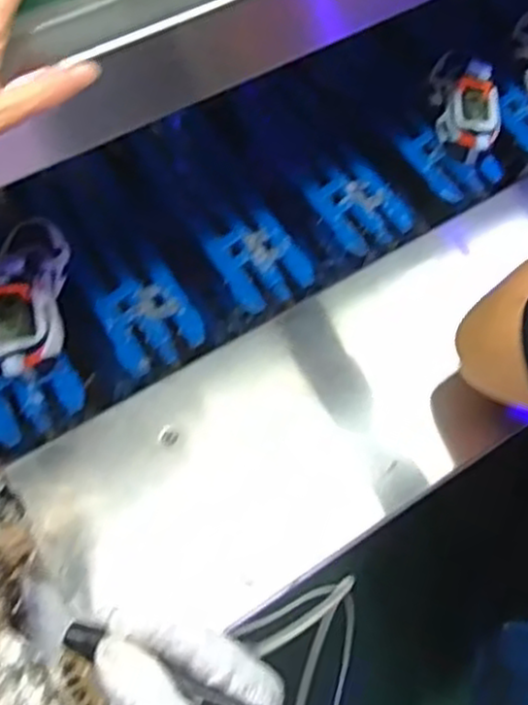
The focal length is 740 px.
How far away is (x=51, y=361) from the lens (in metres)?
0.787

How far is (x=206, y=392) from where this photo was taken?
2.543 ft

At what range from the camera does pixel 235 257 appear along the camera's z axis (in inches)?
33.22

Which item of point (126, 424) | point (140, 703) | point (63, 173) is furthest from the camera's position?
point (63, 173)

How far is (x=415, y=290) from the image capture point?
1.114 m

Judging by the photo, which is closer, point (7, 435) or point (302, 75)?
point (7, 435)

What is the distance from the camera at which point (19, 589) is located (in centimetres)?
44.3

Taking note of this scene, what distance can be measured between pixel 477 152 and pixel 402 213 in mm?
113

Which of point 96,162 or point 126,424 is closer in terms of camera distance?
point 126,424

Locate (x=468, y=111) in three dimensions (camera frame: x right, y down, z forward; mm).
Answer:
(243, -288, 826)

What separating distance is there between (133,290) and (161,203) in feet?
0.581

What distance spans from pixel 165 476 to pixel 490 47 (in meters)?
0.706

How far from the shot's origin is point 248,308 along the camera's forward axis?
825 millimetres

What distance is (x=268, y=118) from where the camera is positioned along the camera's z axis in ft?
3.212

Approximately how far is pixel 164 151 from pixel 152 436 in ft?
1.289

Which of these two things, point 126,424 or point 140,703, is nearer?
point 140,703

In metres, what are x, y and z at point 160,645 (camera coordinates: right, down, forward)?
(-0.051, 0.149, 0.415)

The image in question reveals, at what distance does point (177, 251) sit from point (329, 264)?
0.722ft

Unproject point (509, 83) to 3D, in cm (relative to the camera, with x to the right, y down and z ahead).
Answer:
(33.2, -36.7, 93.4)

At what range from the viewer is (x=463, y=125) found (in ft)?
2.706

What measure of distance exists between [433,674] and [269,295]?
72.3 cm

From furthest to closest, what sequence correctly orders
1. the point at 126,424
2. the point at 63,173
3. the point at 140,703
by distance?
the point at 63,173
the point at 126,424
the point at 140,703

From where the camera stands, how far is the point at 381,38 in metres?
0.949
